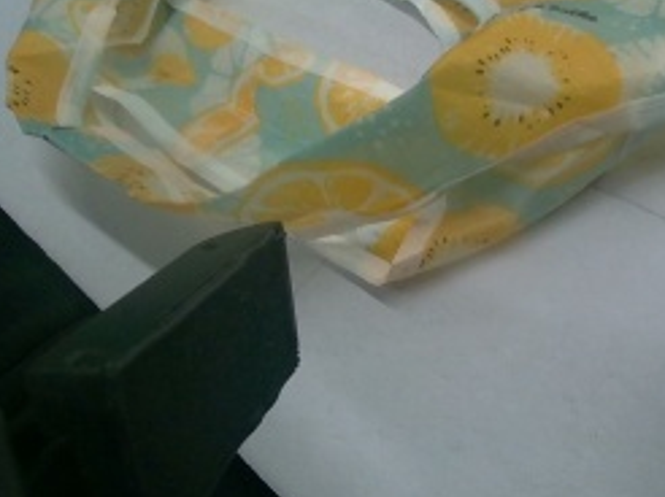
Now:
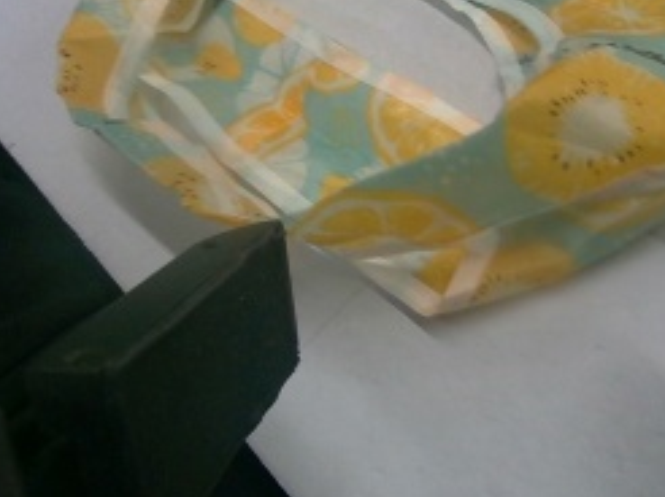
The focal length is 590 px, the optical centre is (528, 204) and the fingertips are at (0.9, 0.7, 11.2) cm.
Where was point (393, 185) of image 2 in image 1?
[328, 153]
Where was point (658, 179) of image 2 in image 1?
[590, 129]
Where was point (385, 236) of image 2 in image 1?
[330, 209]
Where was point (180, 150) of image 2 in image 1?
[130, 149]
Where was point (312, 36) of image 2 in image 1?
[258, 34]
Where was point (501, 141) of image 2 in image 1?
[428, 102]
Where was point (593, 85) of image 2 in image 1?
[518, 43]
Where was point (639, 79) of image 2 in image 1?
[564, 35]
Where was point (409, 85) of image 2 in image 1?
[354, 70]
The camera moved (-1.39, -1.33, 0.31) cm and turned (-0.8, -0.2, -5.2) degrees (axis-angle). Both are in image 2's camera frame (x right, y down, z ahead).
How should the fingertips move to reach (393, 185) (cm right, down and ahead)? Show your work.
Same point in image 1: (328, 153)
Lens distortion: small
Corrected for the turn = (328, 153) rotated by (0.8, 0.2, 5.2) degrees = (336, 127)
Shift in y = 127 − 185 = -58 px
Pixels from centre = 127 − 204 = -77 px
Depth = (focal length × move down − pixels from centre × move ahead) / shift = (590 × (-1.33) − (-77) × 0.31) / (-58) = (-784.7 − (-23.87)) / (-58) = -760.83 / (-58) = 13.1 cm
Right of the camera = (x − centre x) × depth / focal length = (393 − 528) × 13.1 / 590 = -3.0 cm
Down from the camera = (y − centre y) × depth / focal length = (185 − 204) × 13.1 / 590 = -0.4 cm
From the fingertips = (right, down, depth) − fingertips = (-3.0, -0.4, 13.1) − (0.9, 0.7, 11.2) = (-3.9, -1.1, 1.9) cm
If I closed now, would that point be between the fingertips? no
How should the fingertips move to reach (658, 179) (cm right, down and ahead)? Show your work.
Same point in image 1: (590, 129)
Lens distortion: small
Corrected for the turn = (590, 129) rotated by (0.8, 0.2, 5.2) degrees = (599, 127)
Shift in x = 599 − 658 = -59 px
Pixels from centre = 599 − 528 = 71 px
Depth = (focal length × move right − pixels from centre × move ahead) / shift = (590 × (-1.39) − 71 × 0.31) / (-59) = (-820.1 − 22.01) / (-59) = -842.11 / (-59) = 14.3 cm
Right of the camera = (x − centre x) × depth / focal length = (658 − 528) × 14.3 / 590 = 3.2 cm
Down from the camera = (y − centre y) × depth / focal length = (179 − 204) × 14.3 / 590 = -0.6 cm
From the fingertips = (right, down, depth) − fingertips = (3.2, -0.6, 14.3) − (0.9, 0.7, 11.2) = (2.3, -1.3, 3.1) cm
If I closed now, would that point be between the fingertips? no
